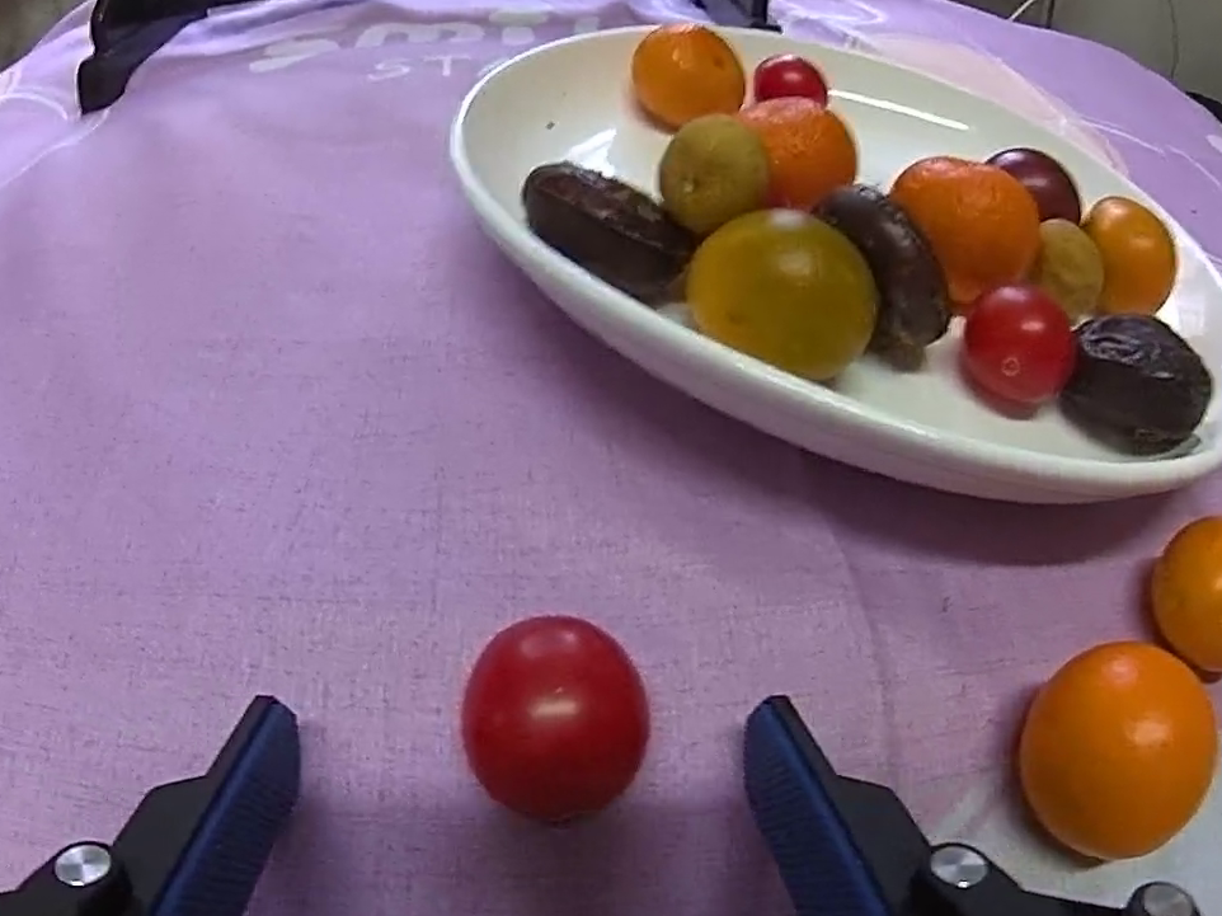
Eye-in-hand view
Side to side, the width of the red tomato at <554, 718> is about 0.027 m.
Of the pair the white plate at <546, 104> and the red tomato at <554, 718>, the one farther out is the white plate.
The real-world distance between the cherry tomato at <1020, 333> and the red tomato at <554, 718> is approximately 0.138 m.
